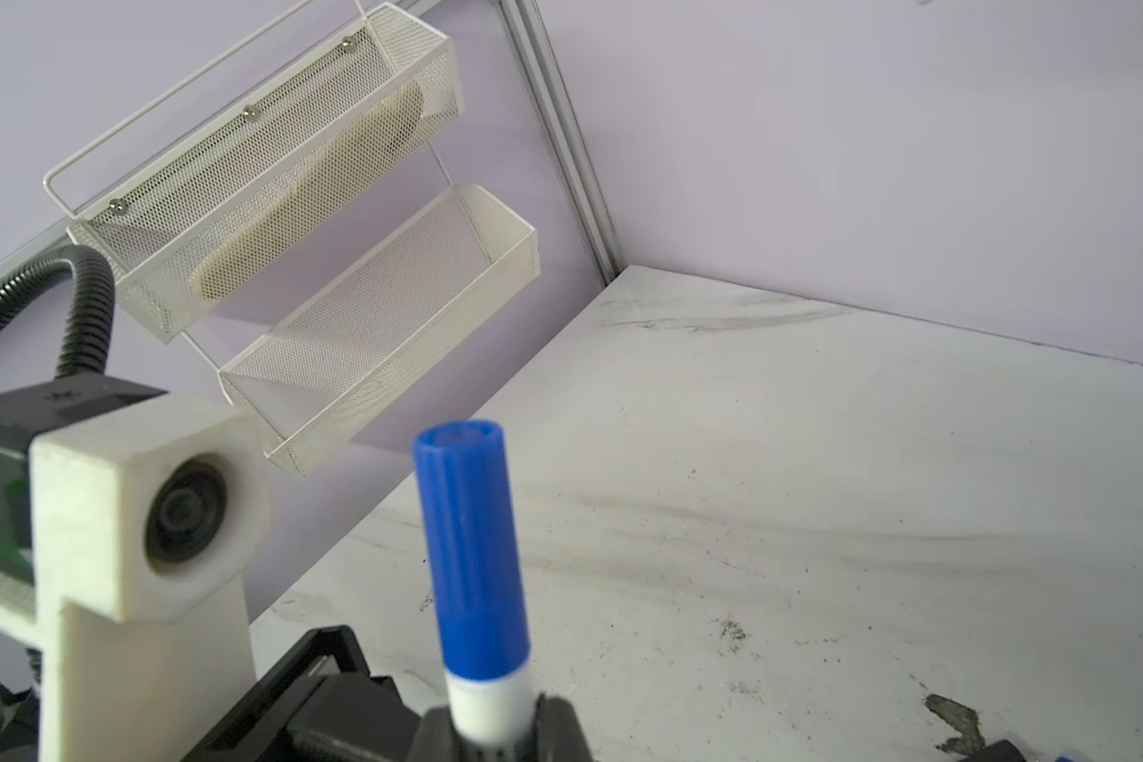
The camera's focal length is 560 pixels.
1. How long is the blue cap seen at [461, 468] in reality?
A) 3.5 cm
B) 1.6 cm
A
